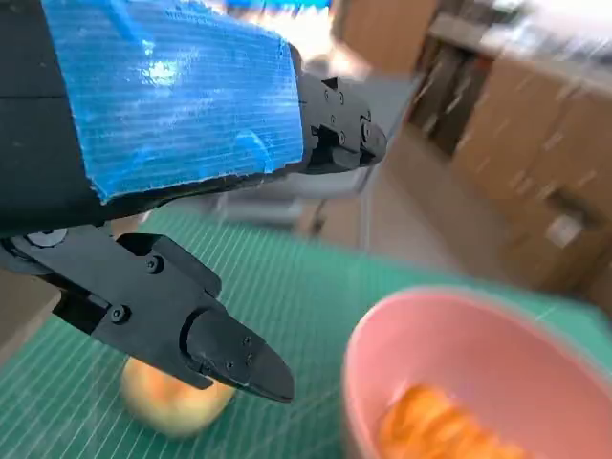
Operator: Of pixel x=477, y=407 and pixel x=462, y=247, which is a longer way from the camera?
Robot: The farther one is pixel x=462, y=247.
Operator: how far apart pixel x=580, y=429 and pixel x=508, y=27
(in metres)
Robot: That's roughly 2.914 metres.
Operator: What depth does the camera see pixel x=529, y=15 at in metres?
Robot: I'd say 2.374 metres.
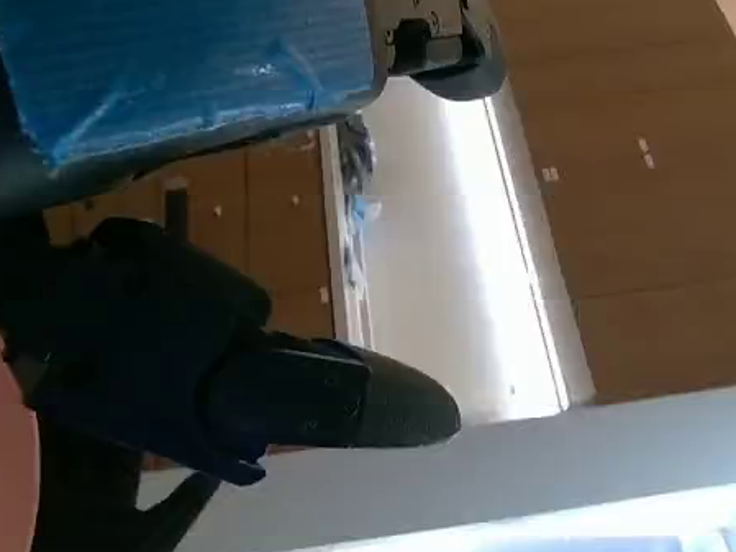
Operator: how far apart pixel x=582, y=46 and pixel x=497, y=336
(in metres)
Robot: That's roughly 1.125 metres.
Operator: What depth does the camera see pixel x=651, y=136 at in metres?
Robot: I'd say 2.107 metres.
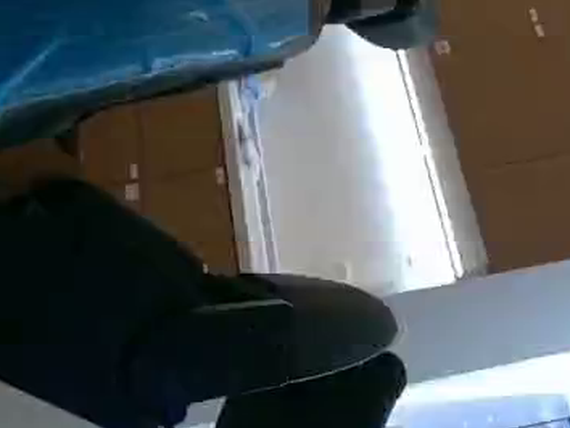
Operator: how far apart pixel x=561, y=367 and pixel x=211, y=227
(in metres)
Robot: That's roughly 1.132 metres.
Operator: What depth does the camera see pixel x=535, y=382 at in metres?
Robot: I'd say 1.038 metres.
